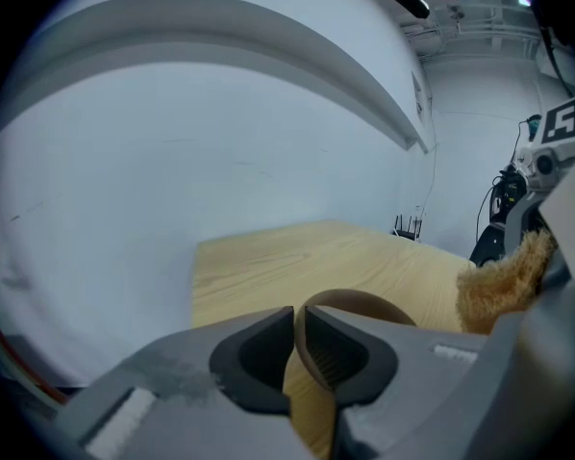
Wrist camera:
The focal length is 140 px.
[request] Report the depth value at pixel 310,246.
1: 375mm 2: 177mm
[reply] 1: 375mm
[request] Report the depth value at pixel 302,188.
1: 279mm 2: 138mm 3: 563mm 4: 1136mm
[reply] 3: 563mm
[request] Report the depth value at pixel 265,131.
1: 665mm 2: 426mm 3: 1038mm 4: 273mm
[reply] 2: 426mm
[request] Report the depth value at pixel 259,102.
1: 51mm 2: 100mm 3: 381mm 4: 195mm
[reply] 3: 381mm
